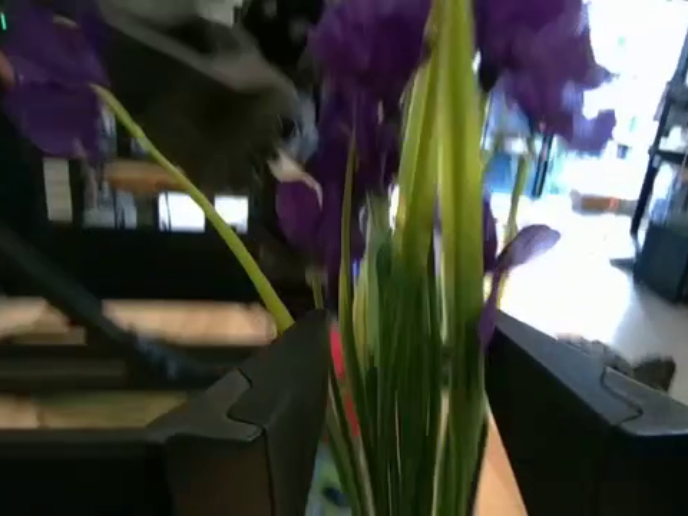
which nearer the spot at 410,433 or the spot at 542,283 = spot at 410,433
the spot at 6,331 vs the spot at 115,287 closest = spot at 6,331
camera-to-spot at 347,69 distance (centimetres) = 10.1
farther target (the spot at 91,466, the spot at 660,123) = spot at 660,123
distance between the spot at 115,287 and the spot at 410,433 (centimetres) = 154.4
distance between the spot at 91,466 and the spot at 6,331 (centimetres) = 57.0
